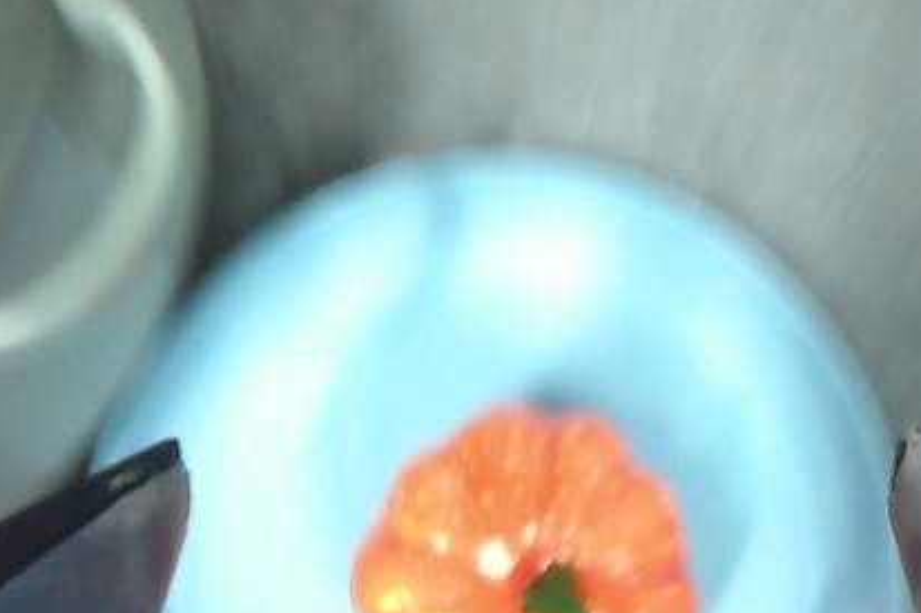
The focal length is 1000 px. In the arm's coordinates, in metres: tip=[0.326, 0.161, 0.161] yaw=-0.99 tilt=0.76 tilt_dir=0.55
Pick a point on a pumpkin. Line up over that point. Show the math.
Pumpkin: at (527, 598)
Spot straight below the gripper: (527, 547)
Gap right in the image ≈ 0.000 m
Gap up in the image ≈ -0.009 m
Image right, in the arm's axes = (cos(yaw), sin(yaw)) = (cos(-0.99), sin(-0.99)) = (0.549, -0.836)
Image up, in the arm's axes = (-sin(yaw), cos(yaw)) = (0.836, 0.549)
Move = gap right × image right + gap up × image up = 0.000 × (0.549, -0.836) + (-0.009) × (0.836, 0.549) = (-0.008, -0.005) m
New position = tip + move = (0.326, 0.161) + (-0.008, -0.005) = (0.318, 0.156) m
Length of the move = √((-0.008)² + (-0.005)²) = 0.009 m
Lined up before the move (within 0.02 m)? 0.009 < 0.02, so yes
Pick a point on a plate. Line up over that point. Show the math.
Plate: at (485, 288)
Spot straight below the gripper: (527, 547)
Gap right in the image ≈ -0.012 m
Gap up in the image ≈ 0.078 m
Image right, in the arm's axes = (cos(yaw), sin(yaw)) = (cos(-0.99), sin(-0.99)) = (0.549, -0.836)
Image up, in the arm's axes = (-sin(yaw), cos(yaw)) = (0.836, 0.549)
Move = gap right × image right + gap up × image up = -0.012 × (0.549, -0.836) + 0.078 × (0.836, 0.549) = (0.059, 0.053) m
New position = tip + move = (0.326, 0.161) + (0.059, 0.053) = (0.385, 0.214) m
Length of the move = √(0.059² + 0.053²) = 0.079 m
Lined up before the move (within 0.02 m)? 0.079 ≥ 0.02, so no
